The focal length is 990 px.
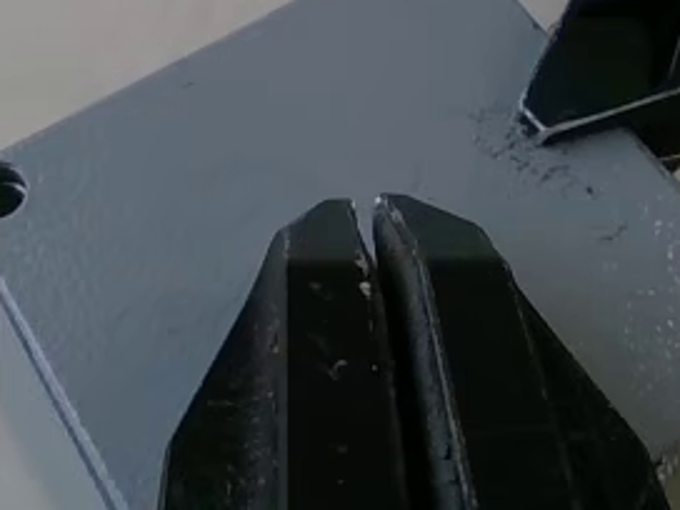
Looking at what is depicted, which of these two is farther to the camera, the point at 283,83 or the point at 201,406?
the point at 283,83

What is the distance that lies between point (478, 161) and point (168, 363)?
0.157 feet

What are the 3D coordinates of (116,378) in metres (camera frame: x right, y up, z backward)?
(-0.024, -0.013, -0.107)

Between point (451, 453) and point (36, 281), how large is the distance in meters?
0.063

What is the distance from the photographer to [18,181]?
0.119m

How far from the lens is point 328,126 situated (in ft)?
0.412

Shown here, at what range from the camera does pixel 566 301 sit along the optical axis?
0.120 meters

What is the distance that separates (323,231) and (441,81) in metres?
0.049

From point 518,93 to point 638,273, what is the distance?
28mm

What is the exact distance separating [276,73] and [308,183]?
0.67 inches

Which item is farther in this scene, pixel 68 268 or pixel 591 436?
pixel 68 268

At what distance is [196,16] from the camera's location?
0.644 ft

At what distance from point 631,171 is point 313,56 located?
44mm

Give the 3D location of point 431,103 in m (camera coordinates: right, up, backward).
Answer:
(0.012, 0.020, -0.129)

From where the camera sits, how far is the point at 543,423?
6.6cm

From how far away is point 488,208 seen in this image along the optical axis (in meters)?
0.125

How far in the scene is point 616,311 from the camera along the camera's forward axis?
120 mm

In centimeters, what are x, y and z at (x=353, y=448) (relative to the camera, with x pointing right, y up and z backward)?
(0.1, -1.2, -6.4)

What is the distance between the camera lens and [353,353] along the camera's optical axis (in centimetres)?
7.0

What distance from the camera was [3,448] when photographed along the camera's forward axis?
152 millimetres
